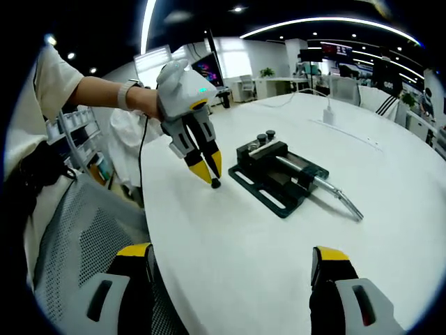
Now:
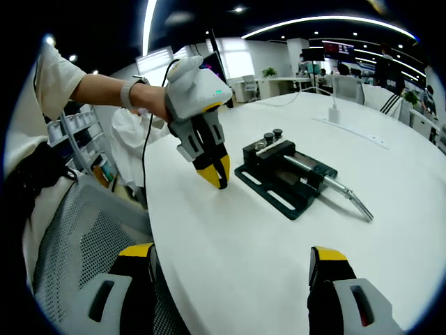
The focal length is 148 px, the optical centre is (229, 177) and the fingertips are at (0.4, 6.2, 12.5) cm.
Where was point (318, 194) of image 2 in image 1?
[308, 194]
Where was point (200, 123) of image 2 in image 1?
[190, 121]
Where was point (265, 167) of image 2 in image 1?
[257, 167]
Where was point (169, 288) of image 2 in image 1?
[166, 286]
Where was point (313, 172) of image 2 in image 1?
[304, 172]
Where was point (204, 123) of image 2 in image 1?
[195, 122]
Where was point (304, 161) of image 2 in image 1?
[296, 162]
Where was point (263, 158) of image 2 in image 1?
[255, 158]
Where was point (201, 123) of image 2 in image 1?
[192, 122]
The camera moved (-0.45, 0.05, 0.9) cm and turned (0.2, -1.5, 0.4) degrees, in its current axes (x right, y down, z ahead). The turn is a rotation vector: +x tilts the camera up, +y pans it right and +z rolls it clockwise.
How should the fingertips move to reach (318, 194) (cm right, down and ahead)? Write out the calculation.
Same point in image 1: (308, 194)
Lens distortion: too large to triangulate
Depth by eye ≈ 19.3 cm
Right of the camera ≈ 13.3 cm
Down from the camera ≈ 2.5 cm
From the fingertips = (right, down, depth) - fingertips = (13.3, 2.5, 19.3) - (0.4, 6.2, 12.5) = (12.9, -3.7, 6.8) cm
If I closed now, would that point be between the fingertips? no
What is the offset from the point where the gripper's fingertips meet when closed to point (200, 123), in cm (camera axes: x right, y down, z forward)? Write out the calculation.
Same point in image 1: (190, 121)
Lens distortion: small
Corrected for the turn = (190, 121) rotated by (-0.2, 1.5, -0.4) degrees = (194, 122)
Disparity in x = 194 - 200 = -6 px, too small to triangulate
Depth by eye ≈ 22.1 cm
Right of the camera ≈ -4.7 cm
Down from the camera ≈ -8.7 cm
From the fingertips = (right, down, depth) - fingertips = (-4.7, -8.7, 22.1) - (0.4, 6.2, 12.5) = (-5.1, -14.9, 9.6) cm
If I closed now, would that point be between the fingertips? no
